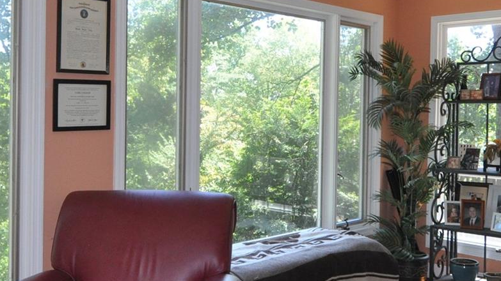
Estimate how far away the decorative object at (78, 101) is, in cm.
287.7
